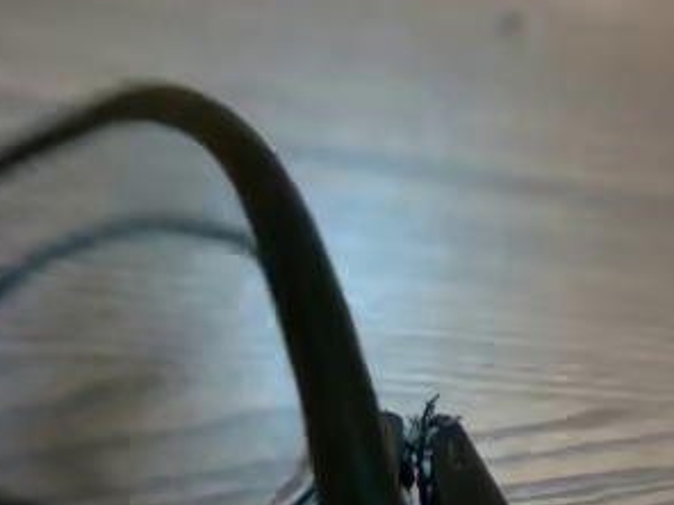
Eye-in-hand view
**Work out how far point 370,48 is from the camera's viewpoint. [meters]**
It's about 0.317 m away.

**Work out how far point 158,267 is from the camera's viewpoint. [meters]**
It's about 0.289 m away.

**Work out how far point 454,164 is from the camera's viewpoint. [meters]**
It's about 0.319 m away.

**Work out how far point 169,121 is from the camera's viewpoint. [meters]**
It's about 0.291 m away.

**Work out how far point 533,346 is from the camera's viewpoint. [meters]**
It's about 0.316 m away.

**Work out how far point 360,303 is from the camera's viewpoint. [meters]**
It's about 0.303 m away.

